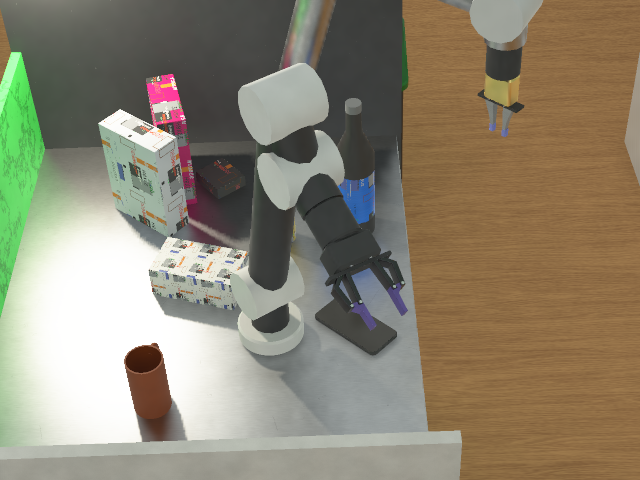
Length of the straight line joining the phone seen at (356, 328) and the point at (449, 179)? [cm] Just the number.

181

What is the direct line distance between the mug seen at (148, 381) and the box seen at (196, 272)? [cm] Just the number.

29

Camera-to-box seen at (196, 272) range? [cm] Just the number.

214

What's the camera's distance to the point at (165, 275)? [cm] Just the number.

215

